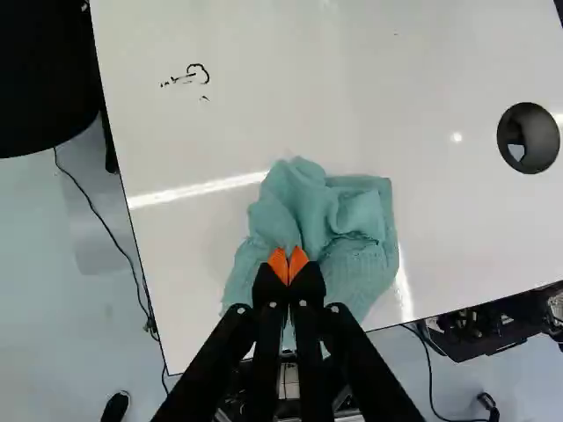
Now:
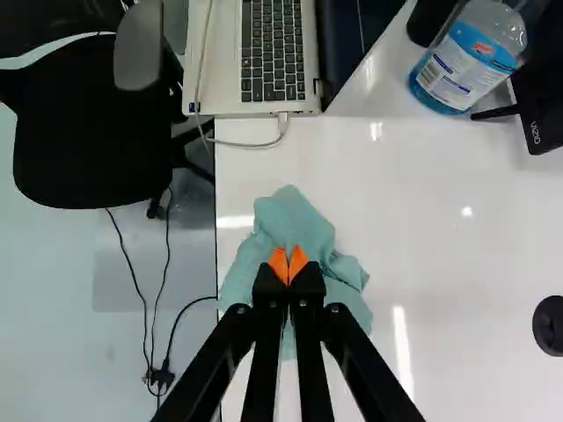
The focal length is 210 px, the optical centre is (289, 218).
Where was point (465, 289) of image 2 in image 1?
[409, 107]
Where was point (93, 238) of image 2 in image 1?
[62, 206]
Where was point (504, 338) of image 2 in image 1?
[460, 159]
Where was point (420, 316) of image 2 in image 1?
[356, 144]
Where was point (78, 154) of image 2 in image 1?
out of view
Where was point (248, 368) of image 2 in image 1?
[162, 227]
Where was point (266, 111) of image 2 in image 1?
out of view
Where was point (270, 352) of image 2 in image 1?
on the gripper
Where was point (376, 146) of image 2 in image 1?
out of view
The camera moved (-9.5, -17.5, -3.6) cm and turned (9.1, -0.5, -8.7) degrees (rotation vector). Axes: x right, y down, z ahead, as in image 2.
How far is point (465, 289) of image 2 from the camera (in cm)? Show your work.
Match in image 1: (409, 107)
Lens distortion: small
With the camera's turn undone = (409, 107) rotated by (-9.1, 0.5, 8.7) degrees = (416, 164)
Shift in y = 164 − 289 = -125 px
Pixels from centre = 164 − 218 = -54 px
Depth = (focal length × move down − pixels from centre × move ahead) / shift = (210 × (-17.5) − (-54) × (-3.6)) / (-125) = (-3675 − 194.4) / (-125) = -3869.4 / (-125) = 31.0 cm
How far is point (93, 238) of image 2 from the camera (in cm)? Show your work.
Match in image 1: (62, 206)
Lens distortion: too large to triangulate
Estimated depth ≈ 108.7 cm
